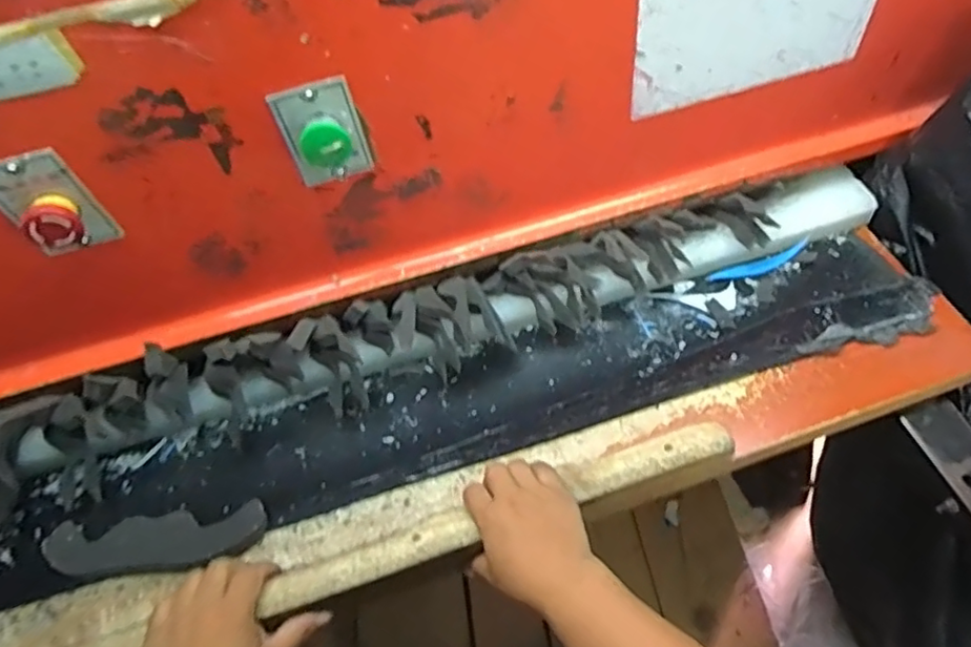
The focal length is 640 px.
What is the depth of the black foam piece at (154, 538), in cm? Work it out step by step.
Opposite edges: (42, 553), (266, 527)
Actual span ≈ 20.2 cm
Span in pixels = √((266 - 42)² + (553 - 527)²) = 226 px
Distance from the camera = focal length · actual span / span in pixels = 640 · 20.2 / 226 = 57.2 cm
